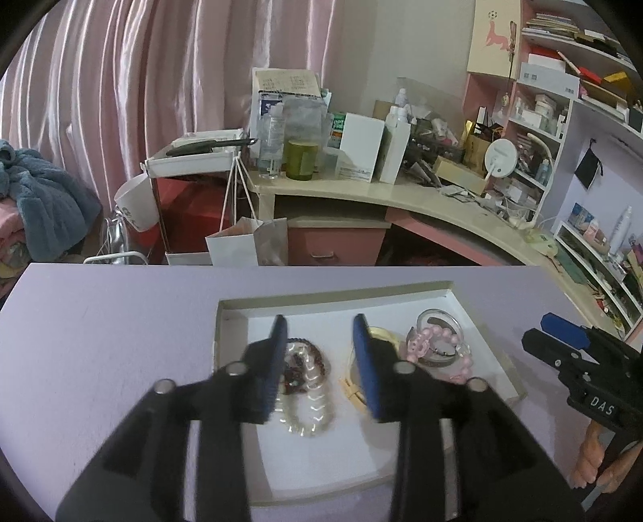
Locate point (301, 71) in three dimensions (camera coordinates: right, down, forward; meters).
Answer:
(-0.058, -0.575, 0.579)

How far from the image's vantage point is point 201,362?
199mm

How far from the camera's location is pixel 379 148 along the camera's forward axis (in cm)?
68.4

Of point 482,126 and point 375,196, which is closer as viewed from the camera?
point 375,196

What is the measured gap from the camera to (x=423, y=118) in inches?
30.54

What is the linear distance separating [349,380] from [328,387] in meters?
0.025

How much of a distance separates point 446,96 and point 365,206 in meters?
0.725

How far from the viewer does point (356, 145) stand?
0.623 metres

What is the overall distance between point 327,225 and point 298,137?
249mm

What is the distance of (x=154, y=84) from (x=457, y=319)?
3.377 feet

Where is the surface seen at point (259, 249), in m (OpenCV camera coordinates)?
(-0.138, -0.028, 0.546)

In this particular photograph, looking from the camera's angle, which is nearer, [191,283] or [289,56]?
[191,283]

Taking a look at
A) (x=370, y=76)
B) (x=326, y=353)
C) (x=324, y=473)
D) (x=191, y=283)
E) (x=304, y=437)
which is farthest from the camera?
(x=370, y=76)

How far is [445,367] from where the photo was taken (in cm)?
22.6

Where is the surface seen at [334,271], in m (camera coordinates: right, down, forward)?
(0.018, 0.013, 0.334)

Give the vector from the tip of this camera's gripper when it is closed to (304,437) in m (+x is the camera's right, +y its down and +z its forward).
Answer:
(-0.013, 0.106, 0.031)

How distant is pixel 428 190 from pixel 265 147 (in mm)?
539

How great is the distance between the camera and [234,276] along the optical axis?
296mm

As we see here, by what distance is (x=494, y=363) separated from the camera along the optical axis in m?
0.226

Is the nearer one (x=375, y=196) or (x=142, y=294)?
(x=142, y=294)

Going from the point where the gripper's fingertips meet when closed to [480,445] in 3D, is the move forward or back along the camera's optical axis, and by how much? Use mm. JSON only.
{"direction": "back", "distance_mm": 88}

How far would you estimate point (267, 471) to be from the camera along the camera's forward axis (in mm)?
133

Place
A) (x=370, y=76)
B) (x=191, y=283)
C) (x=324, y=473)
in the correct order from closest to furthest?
(x=324, y=473) < (x=191, y=283) < (x=370, y=76)

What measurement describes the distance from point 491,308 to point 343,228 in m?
0.453

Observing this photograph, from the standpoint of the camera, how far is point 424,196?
0.694 metres

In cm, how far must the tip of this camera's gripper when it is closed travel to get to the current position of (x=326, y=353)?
11.4

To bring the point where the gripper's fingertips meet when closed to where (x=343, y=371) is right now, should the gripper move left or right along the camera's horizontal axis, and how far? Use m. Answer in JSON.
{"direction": "right", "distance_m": 0.022}
